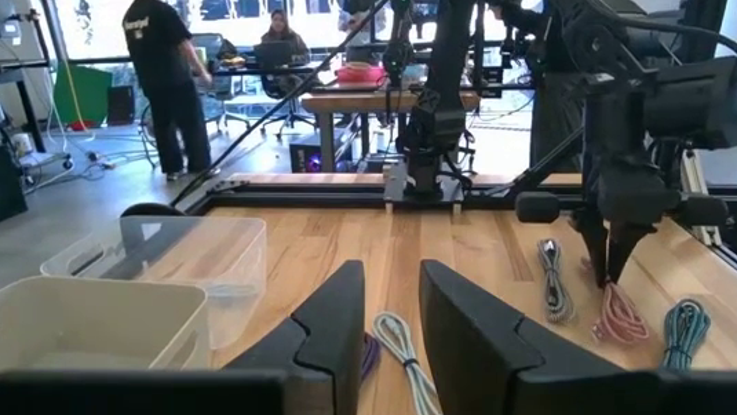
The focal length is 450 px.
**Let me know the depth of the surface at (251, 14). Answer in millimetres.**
Approximately 3907 mm.

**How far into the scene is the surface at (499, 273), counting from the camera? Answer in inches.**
It's roughly 21.0 in from the lens.

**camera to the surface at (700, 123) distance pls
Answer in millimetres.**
About 381 mm.

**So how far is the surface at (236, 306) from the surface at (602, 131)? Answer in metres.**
Straight line: 0.396 m.

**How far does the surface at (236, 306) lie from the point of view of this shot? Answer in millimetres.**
Maybe 436 mm.

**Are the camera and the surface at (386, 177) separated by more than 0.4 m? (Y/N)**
Y

